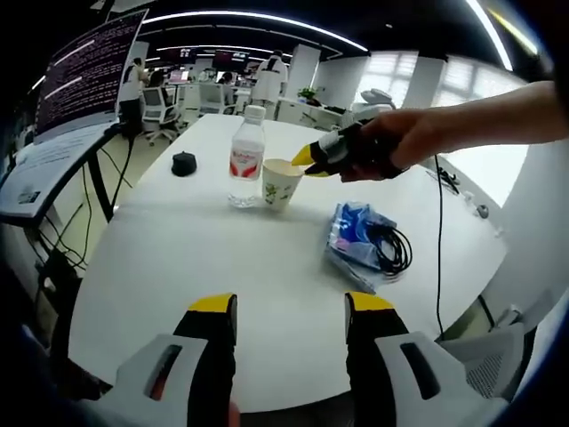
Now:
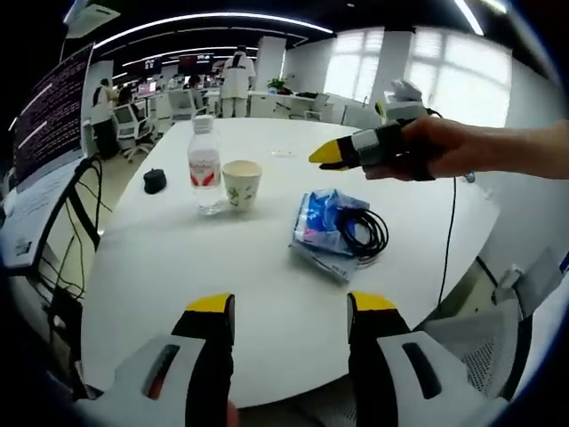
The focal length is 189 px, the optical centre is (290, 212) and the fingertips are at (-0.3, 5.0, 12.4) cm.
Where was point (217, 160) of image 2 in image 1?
[262, 153]
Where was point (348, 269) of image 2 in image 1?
[374, 283]
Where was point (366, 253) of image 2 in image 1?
[392, 270]
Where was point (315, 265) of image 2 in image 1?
[346, 274]
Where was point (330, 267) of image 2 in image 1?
[360, 277]
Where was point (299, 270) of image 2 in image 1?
[327, 278]
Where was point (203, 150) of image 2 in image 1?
[248, 141]
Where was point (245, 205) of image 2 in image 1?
[280, 205]
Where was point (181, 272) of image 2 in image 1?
[205, 262]
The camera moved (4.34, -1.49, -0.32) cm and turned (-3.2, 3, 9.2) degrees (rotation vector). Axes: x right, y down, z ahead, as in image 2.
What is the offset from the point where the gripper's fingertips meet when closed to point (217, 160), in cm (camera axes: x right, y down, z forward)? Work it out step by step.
Same point in image 1: (262, 153)
Lens distortion: too large to triangulate
Depth by eye ≈ 28.2 cm
Right of the camera ≈ -11.9 cm
Down from the camera ≈ -8.4 cm
Offset = (right, down, depth) - fingertips = (-11.9, -8.4, 28.2) - (-0.3, 5.0, 12.4) = (-11.6, -13.4, 15.8) cm
Between the fingers? no
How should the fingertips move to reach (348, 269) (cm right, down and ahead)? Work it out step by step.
Same point in image 1: (374, 283)
Lens distortion: too large to triangulate
Depth by eye ≈ 27.3 cm
Right of the camera ≈ 8.9 cm
Down from the camera ≈ 8.9 cm
Offset = (right, down, depth) - fingertips = (8.9, 8.9, 27.3) - (-0.3, 5.0, 12.4) = (9.2, 3.9, 14.9) cm
Between the fingers? no
